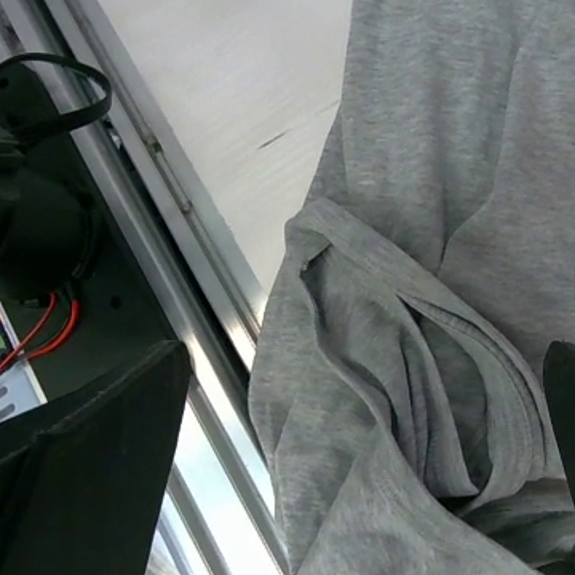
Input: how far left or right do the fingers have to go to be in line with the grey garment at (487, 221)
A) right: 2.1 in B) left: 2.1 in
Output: A
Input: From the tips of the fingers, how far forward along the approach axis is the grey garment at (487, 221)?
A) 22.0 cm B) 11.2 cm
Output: B
